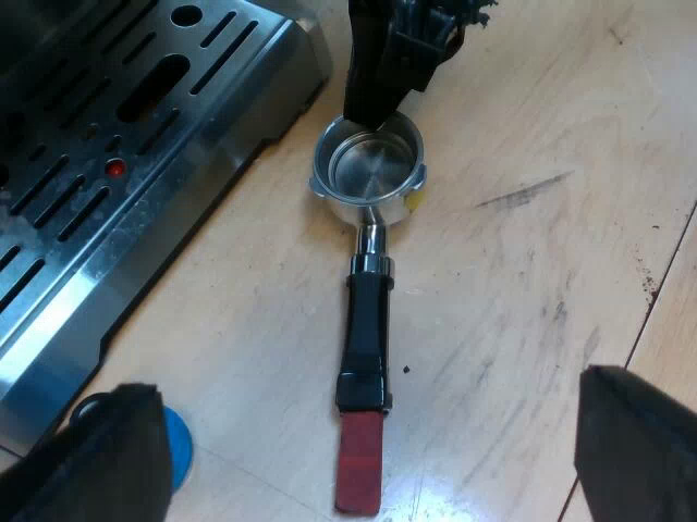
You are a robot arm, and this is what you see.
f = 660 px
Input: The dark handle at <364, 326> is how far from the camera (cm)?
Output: 33.9
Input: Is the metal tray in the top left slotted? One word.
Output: Yes
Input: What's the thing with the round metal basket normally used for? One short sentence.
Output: It holds ground coffee while an espresso machine brews.
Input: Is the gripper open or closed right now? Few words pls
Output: Open, fingers wide apart
